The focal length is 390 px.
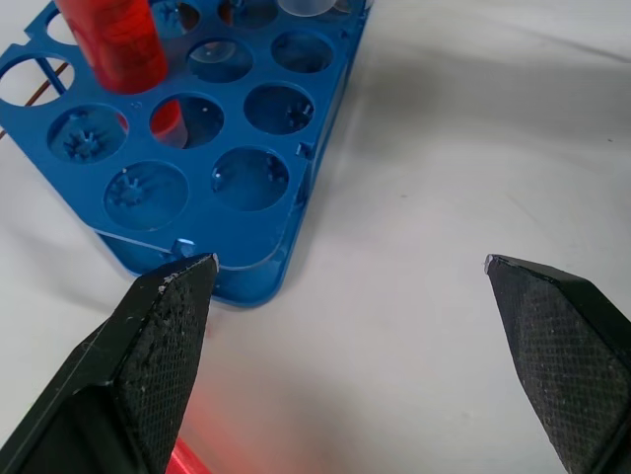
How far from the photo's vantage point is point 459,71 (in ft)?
0.767

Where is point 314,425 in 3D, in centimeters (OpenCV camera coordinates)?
(-0.1, 7.1, 14.5)

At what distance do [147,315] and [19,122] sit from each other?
127 mm

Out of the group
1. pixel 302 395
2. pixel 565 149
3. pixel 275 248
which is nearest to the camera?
pixel 275 248

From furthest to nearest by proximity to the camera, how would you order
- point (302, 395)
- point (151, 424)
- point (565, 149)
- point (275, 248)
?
1. point (565, 149)
2. point (302, 395)
3. point (275, 248)
4. point (151, 424)

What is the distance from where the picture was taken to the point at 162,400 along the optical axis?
68 mm

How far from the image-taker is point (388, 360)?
0.517 ft

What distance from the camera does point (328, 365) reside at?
0.510 ft

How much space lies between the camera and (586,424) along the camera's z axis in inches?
2.57

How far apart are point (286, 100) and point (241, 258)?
3.12 inches

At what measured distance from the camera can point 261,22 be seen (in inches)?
7.24

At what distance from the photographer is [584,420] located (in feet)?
0.216

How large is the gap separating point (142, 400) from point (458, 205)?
0.170 meters

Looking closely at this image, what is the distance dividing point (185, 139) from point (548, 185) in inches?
7.28

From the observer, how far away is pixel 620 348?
0.193 ft

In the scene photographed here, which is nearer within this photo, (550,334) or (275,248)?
(550,334)

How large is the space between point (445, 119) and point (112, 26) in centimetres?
16.6

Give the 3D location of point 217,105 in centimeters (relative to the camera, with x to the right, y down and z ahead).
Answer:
(-3.9, -5.3, 15.4)

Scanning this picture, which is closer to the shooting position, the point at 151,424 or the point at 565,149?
the point at 151,424

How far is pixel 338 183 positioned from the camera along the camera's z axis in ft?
0.637

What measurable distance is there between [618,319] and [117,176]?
14.7 cm

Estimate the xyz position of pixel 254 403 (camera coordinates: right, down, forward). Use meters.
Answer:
(-0.023, 0.063, 0.147)

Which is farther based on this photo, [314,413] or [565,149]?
[565,149]
